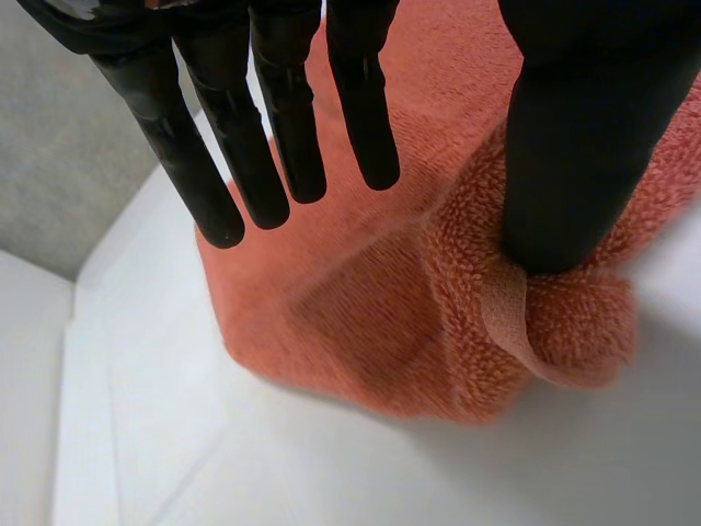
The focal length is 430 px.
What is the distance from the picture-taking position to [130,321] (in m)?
0.385

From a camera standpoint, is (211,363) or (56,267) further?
(56,267)

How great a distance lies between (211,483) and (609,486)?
174 mm

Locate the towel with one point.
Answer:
(362, 296)

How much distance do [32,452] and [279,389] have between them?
27.0cm

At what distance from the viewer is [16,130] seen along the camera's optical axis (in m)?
0.561

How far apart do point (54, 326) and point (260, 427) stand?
1.431ft

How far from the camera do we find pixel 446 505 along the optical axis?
0.140 m

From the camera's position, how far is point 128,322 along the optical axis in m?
0.388

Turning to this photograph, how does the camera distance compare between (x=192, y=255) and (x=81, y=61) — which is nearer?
(x=192, y=255)

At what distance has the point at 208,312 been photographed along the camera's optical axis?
0.972ft

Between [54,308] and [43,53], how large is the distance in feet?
1.071

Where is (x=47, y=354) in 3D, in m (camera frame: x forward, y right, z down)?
(0.459, -0.327, 0.095)

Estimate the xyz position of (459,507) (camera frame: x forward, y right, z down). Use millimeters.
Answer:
(137, 35, 78)

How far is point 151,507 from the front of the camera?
0.231 m

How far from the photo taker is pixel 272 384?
0.717 feet

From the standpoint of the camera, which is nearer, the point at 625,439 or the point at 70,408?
the point at 625,439

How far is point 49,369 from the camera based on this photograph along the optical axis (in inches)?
17.27
